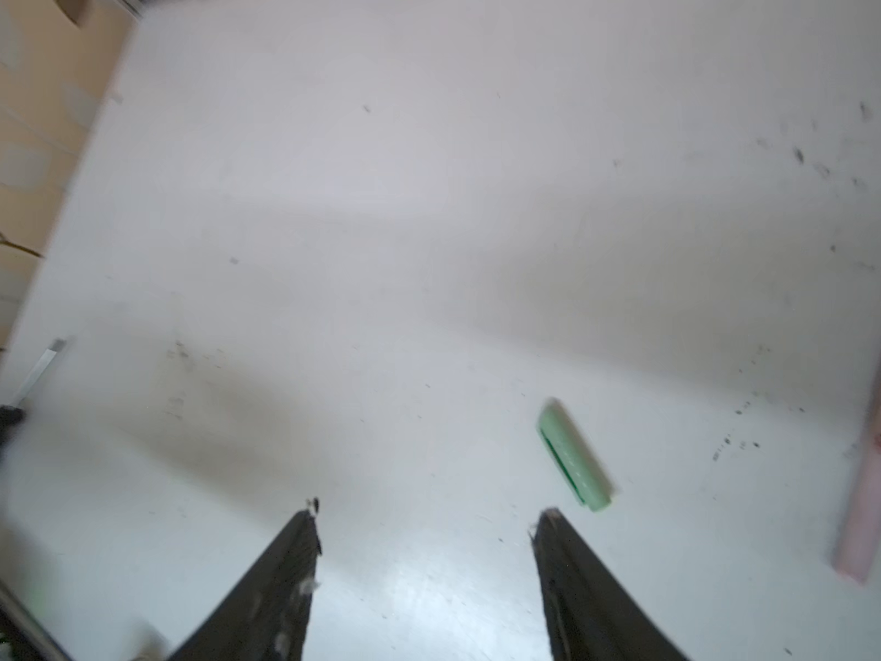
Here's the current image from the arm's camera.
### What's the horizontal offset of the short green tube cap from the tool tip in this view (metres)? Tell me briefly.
About 0.088 m to the right, I think.

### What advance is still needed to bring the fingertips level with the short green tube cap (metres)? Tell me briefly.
0.098 m forward.

